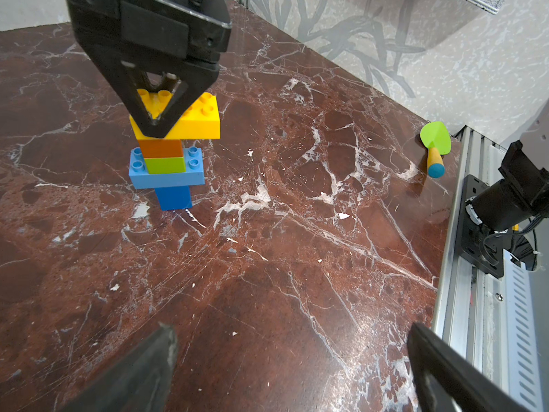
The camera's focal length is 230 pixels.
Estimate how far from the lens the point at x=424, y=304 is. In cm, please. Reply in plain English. Around 27.0 centimeters.
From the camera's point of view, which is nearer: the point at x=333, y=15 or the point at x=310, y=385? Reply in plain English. the point at x=310, y=385
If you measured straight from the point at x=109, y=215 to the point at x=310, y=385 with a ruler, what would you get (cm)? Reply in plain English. Estimated: 25.3 centimeters.
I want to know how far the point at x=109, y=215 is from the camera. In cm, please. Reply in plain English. Close to 25.5 centimeters.
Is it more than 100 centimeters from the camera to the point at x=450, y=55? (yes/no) no
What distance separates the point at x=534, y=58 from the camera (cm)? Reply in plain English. Looks like 43.3 centimeters.
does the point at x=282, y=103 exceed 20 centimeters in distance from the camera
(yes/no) yes
